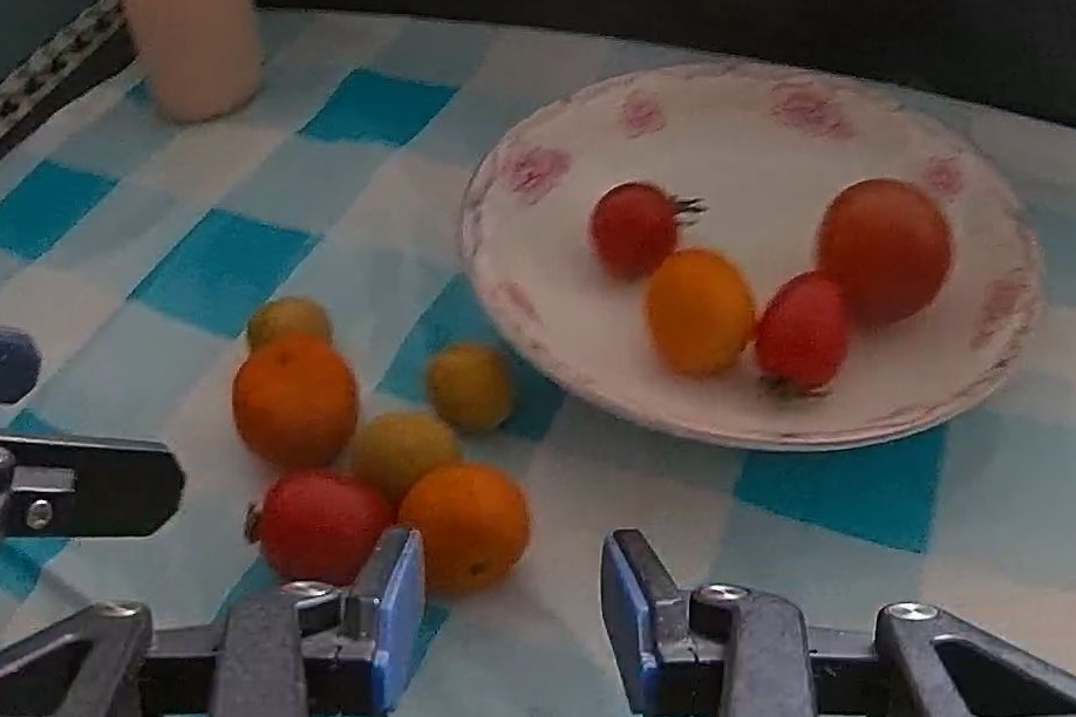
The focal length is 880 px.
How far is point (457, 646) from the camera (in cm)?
20.5
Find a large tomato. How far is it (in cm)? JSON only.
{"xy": [883, 234], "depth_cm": 23.5}
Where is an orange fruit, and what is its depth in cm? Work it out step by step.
Position in the image: (699, 296)
Edge pixels: (691, 247), (708, 378)
Apparent size = sqrt((708 - 691)^2 + (378 - 247)^2) = 132 px
True size ≈ 3.7 cm
Depth = focal length * true size / apparent size = 880 * 3.7 / 132 = 24.7 cm
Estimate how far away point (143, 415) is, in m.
0.263
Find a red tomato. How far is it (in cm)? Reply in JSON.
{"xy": [324, 525], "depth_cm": 20.6}
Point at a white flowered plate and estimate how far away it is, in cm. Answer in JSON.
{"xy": [998, 285], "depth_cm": 23.9}
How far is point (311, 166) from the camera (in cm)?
35.2
